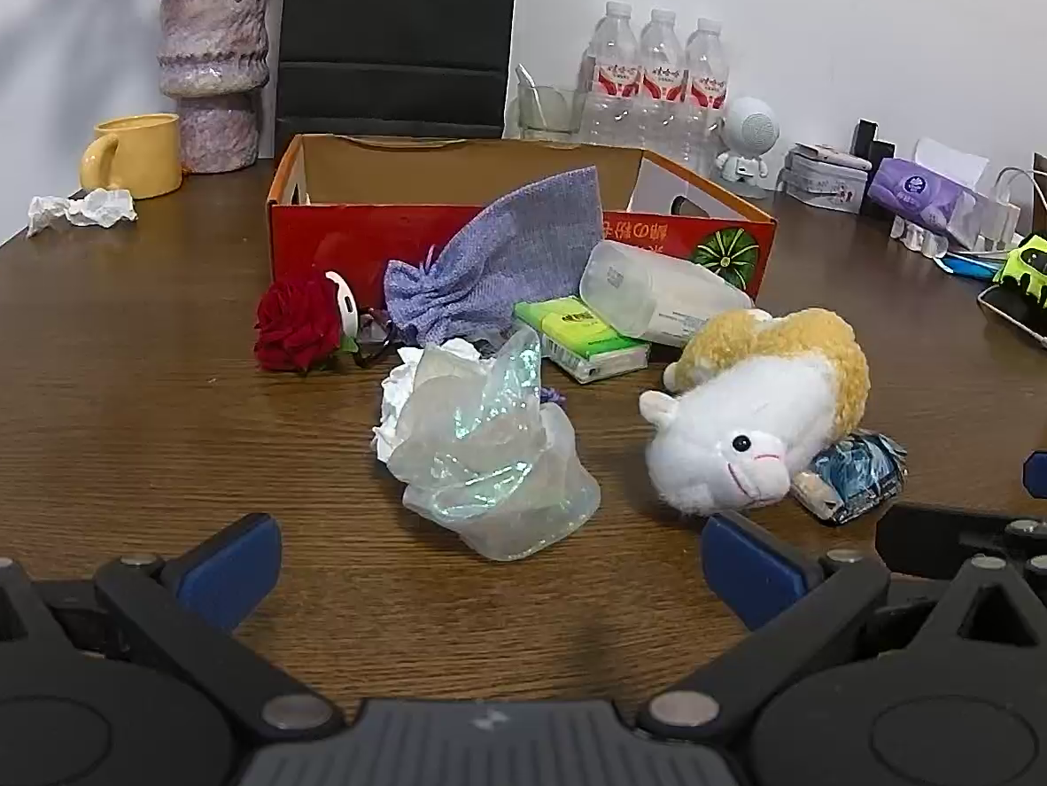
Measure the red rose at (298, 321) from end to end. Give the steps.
Real size ~ 4.8 cm
Edges: (298, 277), (298, 369)
Size in the image = 369 - 277 = 92 px
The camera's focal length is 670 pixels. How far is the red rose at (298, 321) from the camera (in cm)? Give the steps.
Distance from the camera = focal length * real size / size in the image = 670 * 4.8 / 92 = 35.0 cm
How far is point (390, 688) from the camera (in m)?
0.181
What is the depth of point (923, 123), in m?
0.879
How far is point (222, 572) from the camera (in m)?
0.111
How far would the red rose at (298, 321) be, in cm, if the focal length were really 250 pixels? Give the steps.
Distance from the camera = focal length * real size / size in the image = 250 * 4.8 / 92 = 13.0 cm
